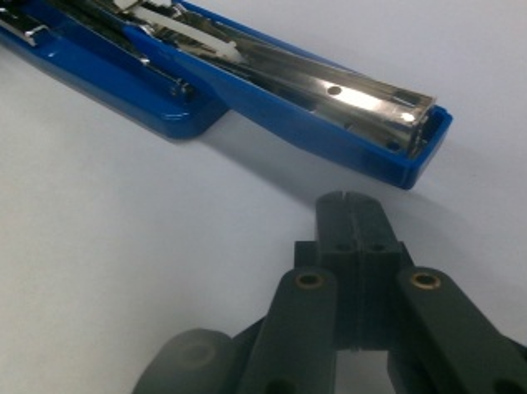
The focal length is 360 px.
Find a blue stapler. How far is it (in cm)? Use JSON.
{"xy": [177, 65], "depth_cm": 12.5}
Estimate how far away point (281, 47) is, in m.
0.118
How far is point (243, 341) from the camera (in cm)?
5.6
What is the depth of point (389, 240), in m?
0.078
